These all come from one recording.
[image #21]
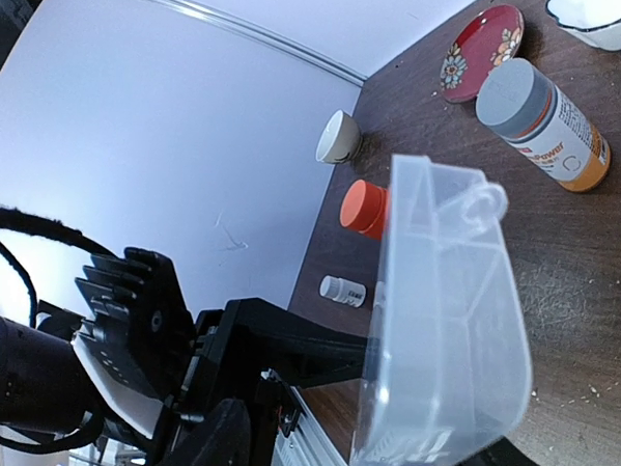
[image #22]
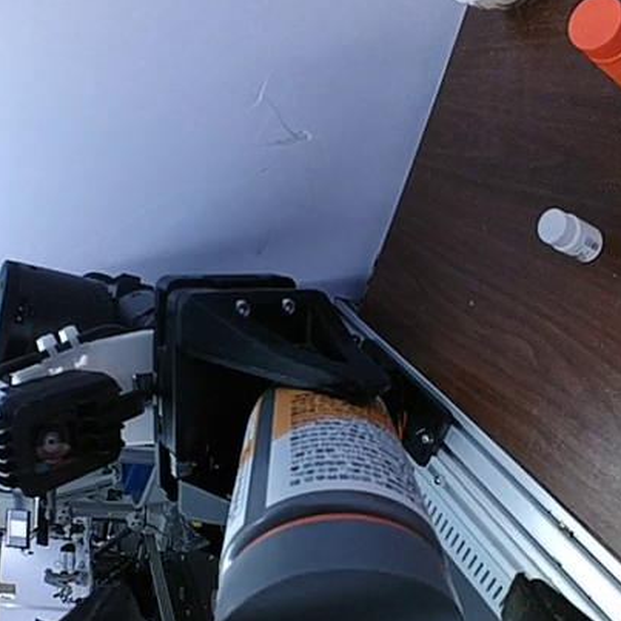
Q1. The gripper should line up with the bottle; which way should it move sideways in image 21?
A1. right

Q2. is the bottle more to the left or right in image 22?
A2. right

